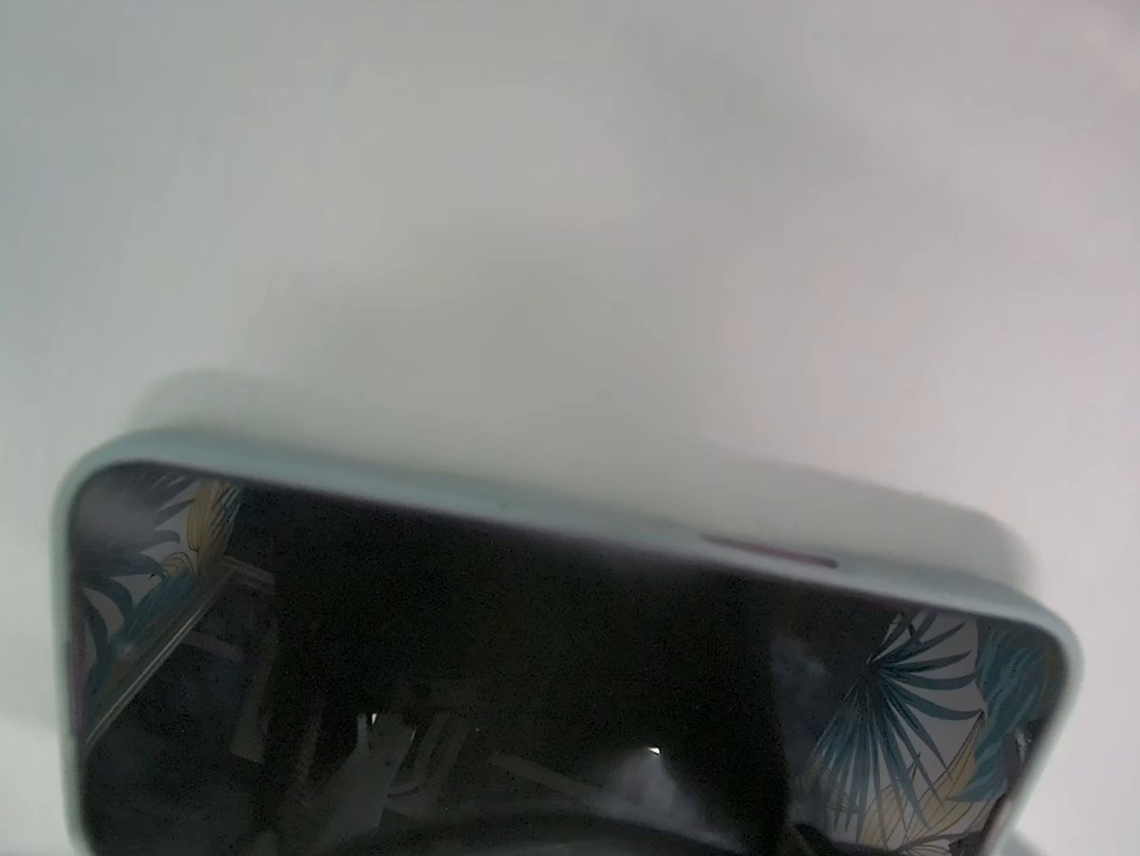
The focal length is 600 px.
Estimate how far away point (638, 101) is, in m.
0.08
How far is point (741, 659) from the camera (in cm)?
9.1
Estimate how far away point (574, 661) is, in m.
0.09
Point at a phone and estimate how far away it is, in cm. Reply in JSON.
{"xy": [366, 652], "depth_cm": 9.0}
